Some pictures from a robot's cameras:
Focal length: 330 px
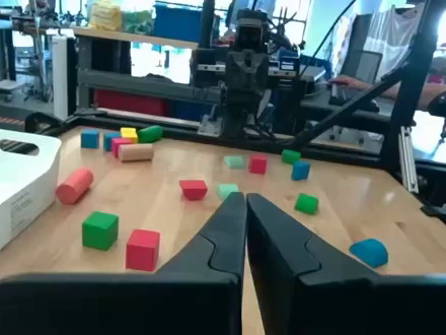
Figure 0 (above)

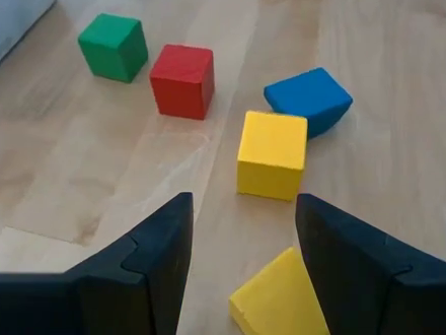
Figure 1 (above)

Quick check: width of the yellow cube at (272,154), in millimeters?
To grasp the yellow cube at (272,154), the gripper must open about 30 mm.
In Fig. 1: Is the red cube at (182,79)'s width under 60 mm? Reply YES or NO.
YES.
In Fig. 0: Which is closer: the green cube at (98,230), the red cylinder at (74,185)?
Of the two, the green cube at (98,230) and the red cylinder at (74,185), the one nearest the camera is the green cube.
